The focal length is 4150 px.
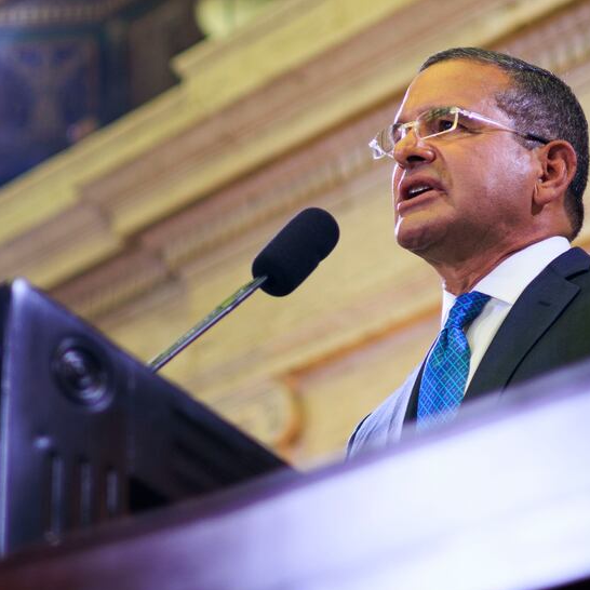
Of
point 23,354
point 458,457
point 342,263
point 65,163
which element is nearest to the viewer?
point 458,457

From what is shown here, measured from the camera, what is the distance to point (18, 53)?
16104mm

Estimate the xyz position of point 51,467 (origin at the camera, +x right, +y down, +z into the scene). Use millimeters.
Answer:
(-162, 115, 2764)

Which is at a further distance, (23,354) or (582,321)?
(582,321)

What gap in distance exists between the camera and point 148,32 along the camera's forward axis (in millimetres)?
15975

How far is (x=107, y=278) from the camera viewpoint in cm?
1380

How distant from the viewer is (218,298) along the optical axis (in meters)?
12.9

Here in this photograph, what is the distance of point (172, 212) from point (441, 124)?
6.91 metres

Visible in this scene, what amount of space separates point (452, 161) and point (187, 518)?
158 inches

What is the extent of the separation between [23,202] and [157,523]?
1240 cm

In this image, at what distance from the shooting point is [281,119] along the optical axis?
1245 centimetres

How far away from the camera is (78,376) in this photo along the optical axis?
285 cm

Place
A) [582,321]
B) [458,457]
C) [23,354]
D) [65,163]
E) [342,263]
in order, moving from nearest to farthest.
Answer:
[458,457]
[23,354]
[582,321]
[342,263]
[65,163]

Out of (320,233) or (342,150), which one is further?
(342,150)

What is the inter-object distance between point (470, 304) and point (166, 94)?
7882 mm

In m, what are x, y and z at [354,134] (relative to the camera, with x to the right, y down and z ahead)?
(0.17, -0.46, 12.02)

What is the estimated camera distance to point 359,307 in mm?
11577

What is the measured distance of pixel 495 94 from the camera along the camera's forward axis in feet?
20.5

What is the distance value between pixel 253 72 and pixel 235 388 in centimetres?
99

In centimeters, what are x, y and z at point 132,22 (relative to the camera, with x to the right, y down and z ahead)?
(-63, -106, 1622)

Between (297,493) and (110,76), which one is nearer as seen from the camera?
(297,493)

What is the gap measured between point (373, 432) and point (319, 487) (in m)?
3.43

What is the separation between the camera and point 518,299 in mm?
5085
